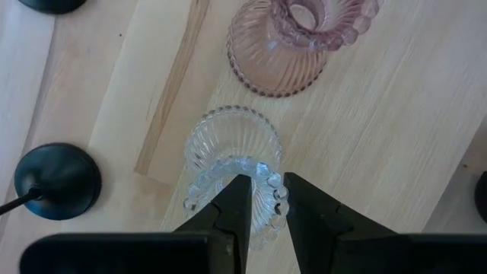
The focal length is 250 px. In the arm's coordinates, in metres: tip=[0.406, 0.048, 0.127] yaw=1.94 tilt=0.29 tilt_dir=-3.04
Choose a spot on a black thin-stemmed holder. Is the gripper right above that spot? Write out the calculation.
Black thin-stemmed holder: pixel (58, 177)
Where the gripper would land: (247, 151)
Offset right in the picture ≈ -0.160 m
Offset up in the picture ≈ -0.017 m
Picture right, in the arm's axes = (cos(yaw), sin(yaw)) = (cos(1.94), sin(1.94)) = (-0.361, 0.933)
Picture up, in the arm's axes = (-sin(yaw), cos(yaw)) = (-0.933, -0.361)
Move = offset right · picture right + offset up · picture up = -0.160 · (-0.361, 0.933) + (-0.017) · (-0.933, -0.361) = (0.074, -0.143) m
New position = tip + move = (0.406, 0.048) + (0.074, -0.143) = (0.480, -0.095) m
Length of the move = √(0.074² + (-0.143)²) = 0.161 m
Lined up (within 0.02 m)? 0.161 ≥ 0.02, so no
